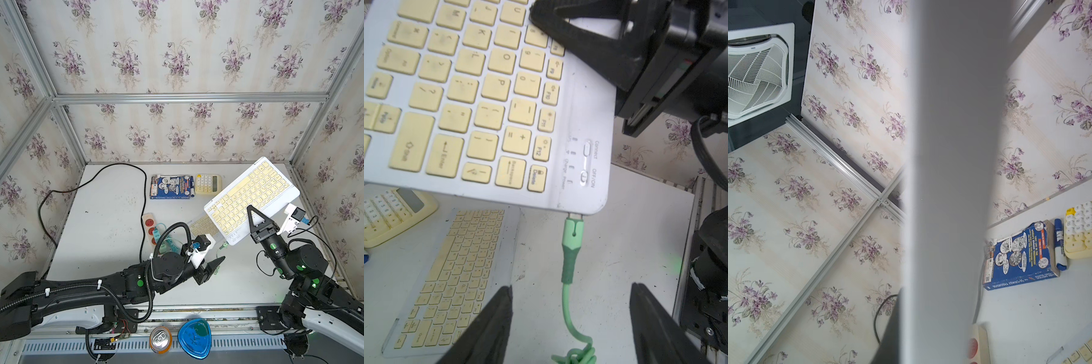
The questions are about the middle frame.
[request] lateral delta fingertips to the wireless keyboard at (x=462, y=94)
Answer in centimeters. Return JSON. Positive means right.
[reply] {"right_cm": -6.1}
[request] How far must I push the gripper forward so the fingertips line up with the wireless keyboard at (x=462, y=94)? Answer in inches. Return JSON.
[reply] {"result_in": 2.2}
